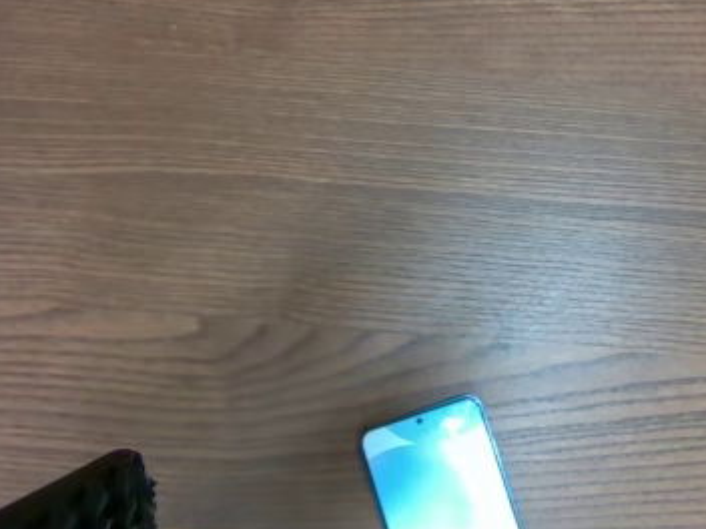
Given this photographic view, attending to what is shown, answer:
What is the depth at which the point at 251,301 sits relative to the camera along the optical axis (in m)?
0.41

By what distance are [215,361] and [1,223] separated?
6.07 inches

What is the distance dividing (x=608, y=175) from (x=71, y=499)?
1.268 feet

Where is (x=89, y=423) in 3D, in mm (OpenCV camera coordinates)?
(-150, 93, 412)

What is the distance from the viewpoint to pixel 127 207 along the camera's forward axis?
0.43 m

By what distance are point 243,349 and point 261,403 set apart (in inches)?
1.34

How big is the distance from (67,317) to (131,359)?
0.05m

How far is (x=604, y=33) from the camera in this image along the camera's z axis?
1.358ft

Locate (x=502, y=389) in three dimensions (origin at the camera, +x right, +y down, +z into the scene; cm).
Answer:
(9.2, 7.7, 39.1)

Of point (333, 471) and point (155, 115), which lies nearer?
point (333, 471)

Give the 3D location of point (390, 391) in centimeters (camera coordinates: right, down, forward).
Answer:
(2.4, 7.7, 39.7)

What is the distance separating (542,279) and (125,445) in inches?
10.51

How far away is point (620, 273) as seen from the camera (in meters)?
0.39

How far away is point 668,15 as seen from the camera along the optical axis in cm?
41.2

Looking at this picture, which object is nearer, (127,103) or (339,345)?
(339,345)

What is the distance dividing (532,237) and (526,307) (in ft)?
0.15

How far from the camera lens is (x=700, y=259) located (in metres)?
0.39

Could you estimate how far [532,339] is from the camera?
39.3 cm

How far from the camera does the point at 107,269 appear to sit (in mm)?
422

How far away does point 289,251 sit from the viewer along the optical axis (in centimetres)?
41.4

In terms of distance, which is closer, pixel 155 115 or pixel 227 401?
pixel 227 401
